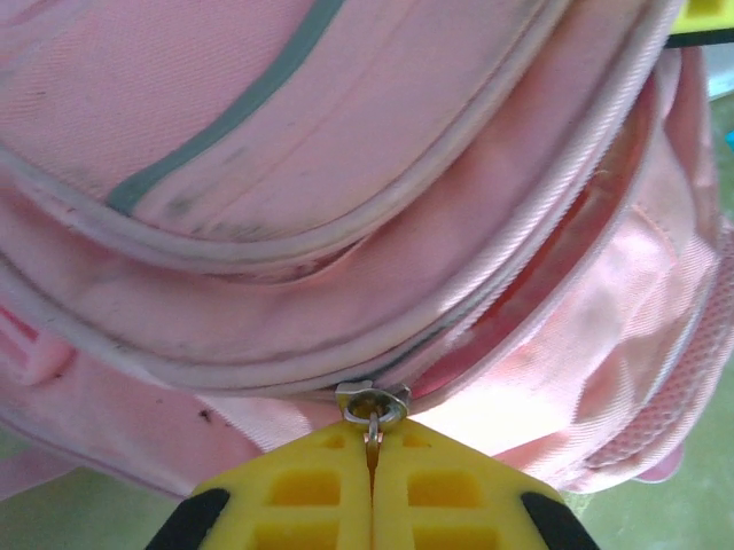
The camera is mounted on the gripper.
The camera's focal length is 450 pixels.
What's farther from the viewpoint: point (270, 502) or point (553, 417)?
Point (553, 417)
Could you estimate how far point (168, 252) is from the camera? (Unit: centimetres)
9.2 cm
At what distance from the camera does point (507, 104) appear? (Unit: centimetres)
9.2 cm
